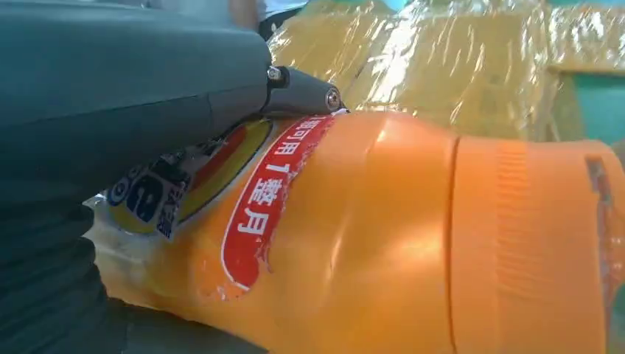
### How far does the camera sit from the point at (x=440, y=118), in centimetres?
25.4 centimetres

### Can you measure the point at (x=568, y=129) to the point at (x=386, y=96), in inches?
5.4 inches

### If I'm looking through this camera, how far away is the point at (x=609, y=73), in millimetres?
258 millimetres

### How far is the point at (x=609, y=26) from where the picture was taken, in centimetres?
29.2 centimetres

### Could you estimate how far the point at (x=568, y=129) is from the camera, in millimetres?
225 millimetres

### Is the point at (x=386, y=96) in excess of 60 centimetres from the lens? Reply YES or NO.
NO

